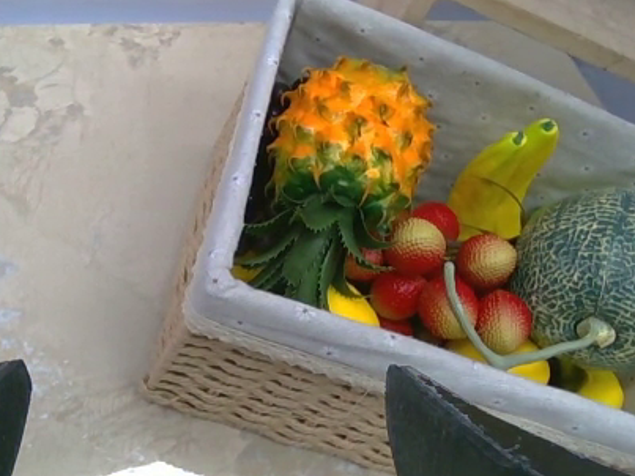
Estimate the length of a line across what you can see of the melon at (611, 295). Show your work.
Real span ≈ 11.1 cm
Endpoints: (597, 368), (632, 193)
Apparent span = √((632 − 597)² + (368 − 193)²) = 178 px
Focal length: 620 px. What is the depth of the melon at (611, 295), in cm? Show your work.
Depth = focal length × real span ÷ apparent span = 620 × 11.1 ÷ 178 = 38.7 cm
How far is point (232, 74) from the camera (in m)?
0.612
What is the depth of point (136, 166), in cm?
52.7
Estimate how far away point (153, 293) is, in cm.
47.8
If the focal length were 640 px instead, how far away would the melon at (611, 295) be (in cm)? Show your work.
Depth = focal length × real span ÷ apparent span = 640 × 11.1 ÷ 178 = 39.9 cm
